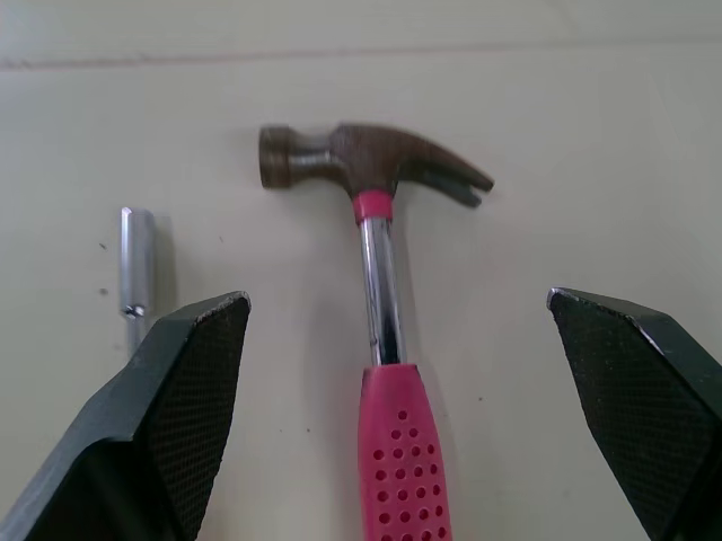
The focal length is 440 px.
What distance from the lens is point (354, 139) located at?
0.533 feet

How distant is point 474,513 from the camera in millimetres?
135

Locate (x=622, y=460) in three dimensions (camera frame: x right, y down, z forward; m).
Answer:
(0.045, 0.033, 0.077)

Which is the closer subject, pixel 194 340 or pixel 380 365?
pixel 194 340

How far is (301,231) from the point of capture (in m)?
0.164

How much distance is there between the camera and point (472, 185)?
0.566ft

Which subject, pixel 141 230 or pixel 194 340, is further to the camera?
pixel 141 230

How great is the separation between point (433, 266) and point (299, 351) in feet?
0.188

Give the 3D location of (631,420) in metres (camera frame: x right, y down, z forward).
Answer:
(0.044, 0.025, 0.073)

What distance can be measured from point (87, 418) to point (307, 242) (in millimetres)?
111

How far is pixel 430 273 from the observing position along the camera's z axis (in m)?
0.162

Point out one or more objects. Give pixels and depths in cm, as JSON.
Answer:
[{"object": "pink-handled hammer", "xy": [385, 339], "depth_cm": 14.3}]

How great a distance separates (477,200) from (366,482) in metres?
0.110

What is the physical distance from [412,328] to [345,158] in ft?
0.213

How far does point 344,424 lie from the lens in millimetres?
143

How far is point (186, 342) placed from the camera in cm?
6.8

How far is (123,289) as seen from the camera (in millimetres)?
146
